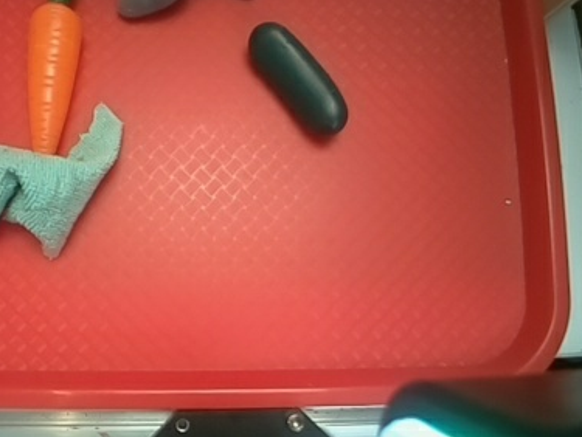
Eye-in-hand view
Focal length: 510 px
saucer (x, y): no saucer in view
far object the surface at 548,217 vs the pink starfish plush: not in this picture
